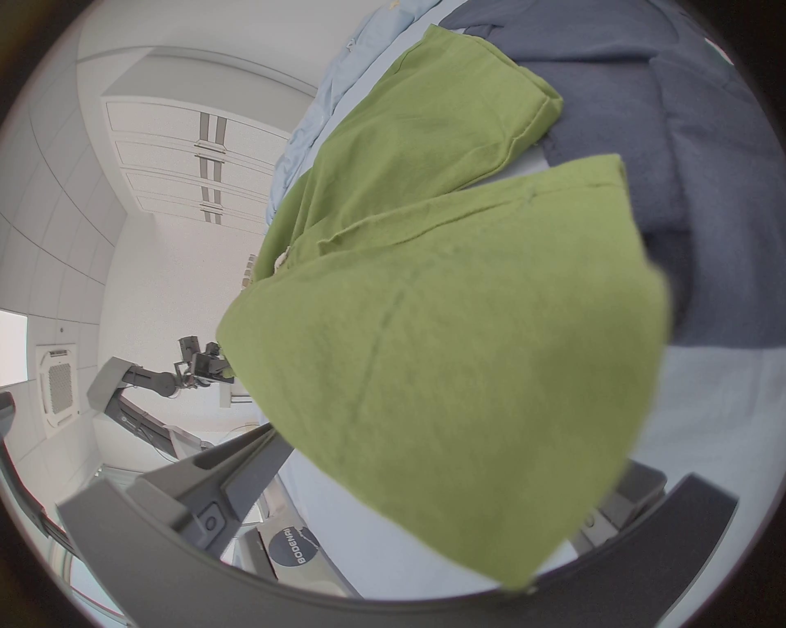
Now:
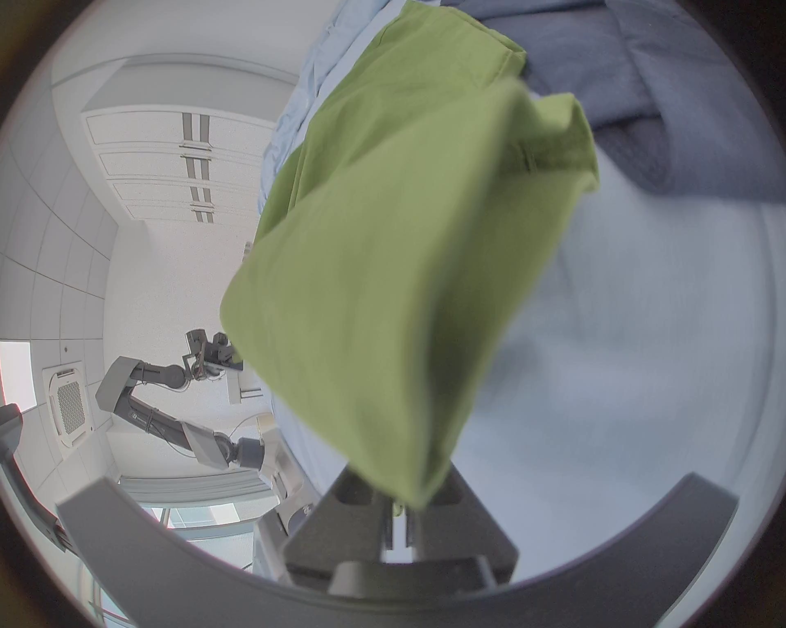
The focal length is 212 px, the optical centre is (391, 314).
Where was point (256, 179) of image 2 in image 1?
[266, 187]
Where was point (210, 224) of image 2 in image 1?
[218, 226]
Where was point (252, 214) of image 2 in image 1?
[260, 221]
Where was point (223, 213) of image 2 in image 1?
[231, 217]
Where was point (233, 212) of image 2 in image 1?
[242, 217]
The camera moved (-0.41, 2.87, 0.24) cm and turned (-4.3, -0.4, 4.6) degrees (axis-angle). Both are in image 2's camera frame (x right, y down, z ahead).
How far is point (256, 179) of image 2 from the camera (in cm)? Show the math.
Same point in image 1: (266, 187)
Lens distortion: too large to triangulate
Estimated depth ≈ 132.1 cm
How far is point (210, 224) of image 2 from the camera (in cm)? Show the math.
Same point in image 1: (218, 226)
Lens distortion: too large to triangulate
Estimated depth ≈ 174.7 cm
